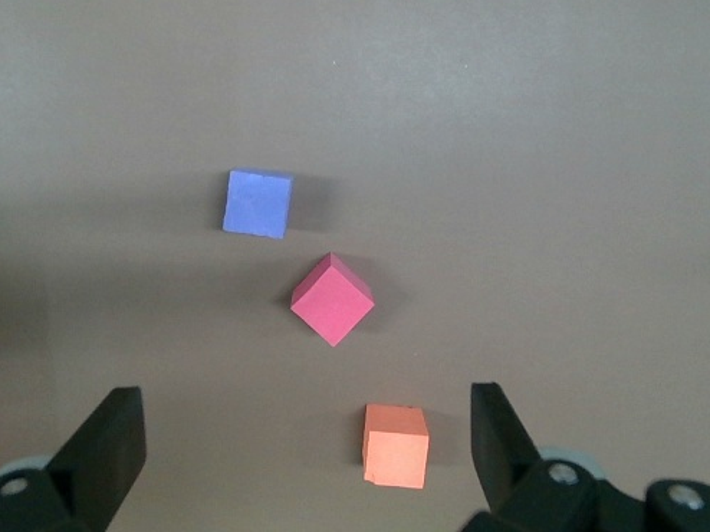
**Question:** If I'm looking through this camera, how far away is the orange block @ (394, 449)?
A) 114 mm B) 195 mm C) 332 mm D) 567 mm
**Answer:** D

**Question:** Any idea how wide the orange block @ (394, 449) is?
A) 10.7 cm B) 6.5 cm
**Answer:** B

